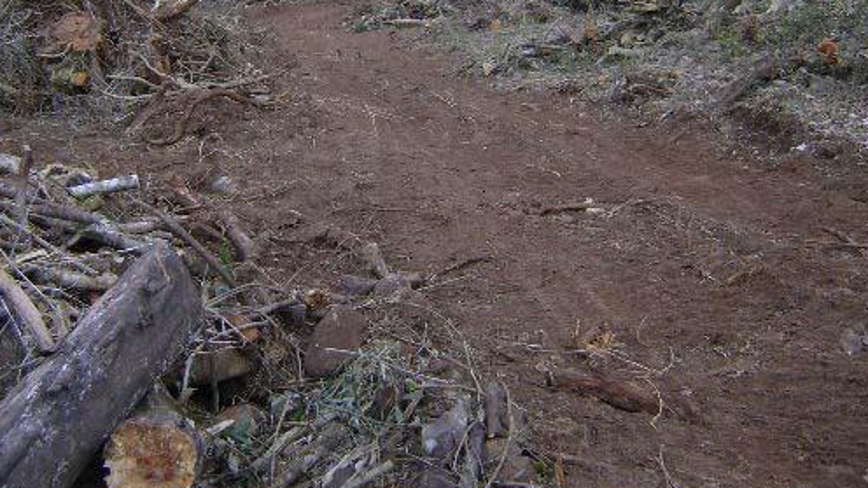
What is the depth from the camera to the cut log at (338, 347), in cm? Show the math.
Edges: (350, 307), (314, 379)
Actual size across the line of sight ~ 32.0 cm
Size in pixels = sqrt((350 - 314)**2 + (379 - 307)**2) = 80 px
Focal length ~ 840 px
Depth = focal length * actual size / size in pixels = 840 * 32.0 / 80 = 336.0 cm
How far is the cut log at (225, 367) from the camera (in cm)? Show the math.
Edges: (189, 374), (254, 363)
Actual size across the line of sight ~ 24.1 cm
Size in pixels = sqrt((254 - 189)**2 + (374 - 363)**2) = 66 px
Depth = focal length * actual size / size in pixels = 840 * 24.1 / 66 = 306.7 cm
